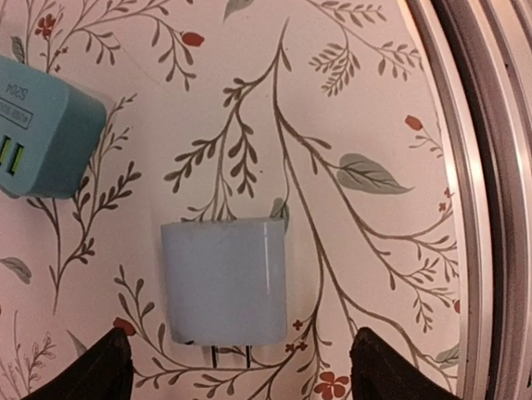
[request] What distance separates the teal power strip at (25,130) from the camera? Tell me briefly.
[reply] The depth is 10.3 cm.
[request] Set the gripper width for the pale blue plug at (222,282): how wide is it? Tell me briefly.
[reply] Close to 4.2 cm.
